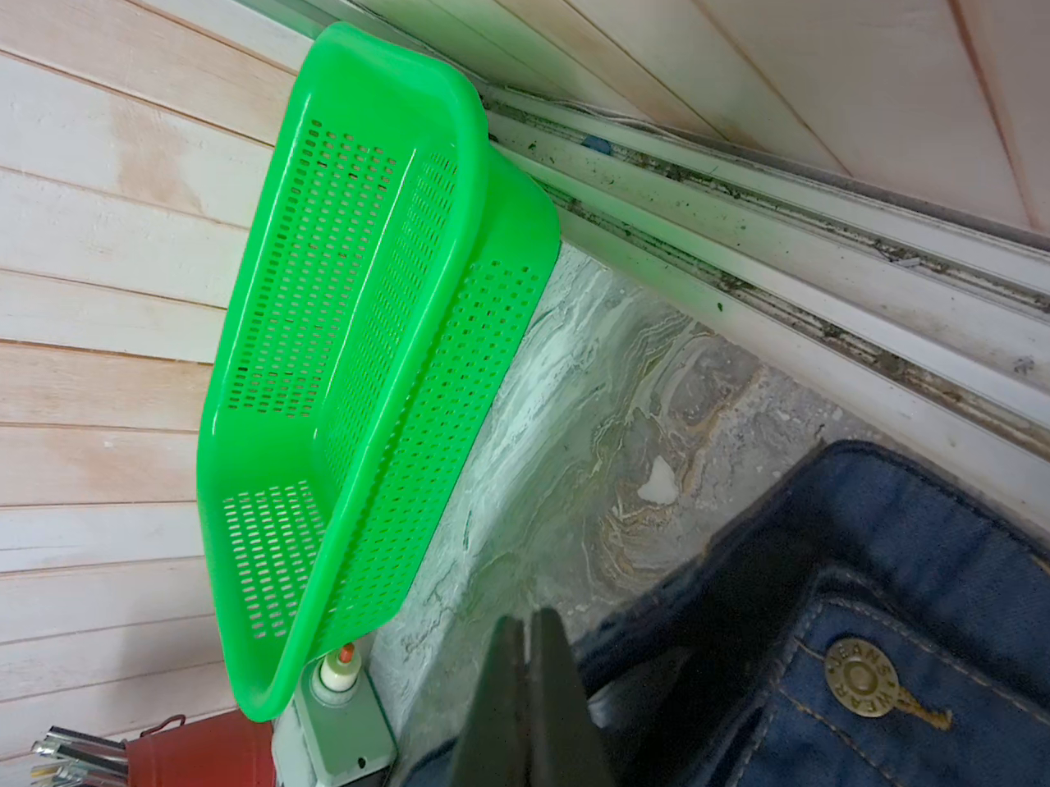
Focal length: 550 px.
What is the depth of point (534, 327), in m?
0.33
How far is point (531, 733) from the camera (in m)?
0.07
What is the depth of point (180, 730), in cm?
50.3
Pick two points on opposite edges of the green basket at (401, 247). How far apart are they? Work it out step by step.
Physical size ~ 34.3 cm
Edge pixels: (259, 720), (455, 71)
Size in the image = sqrt((455 - 259)**2 + (720 - 71)**2) = 678 px
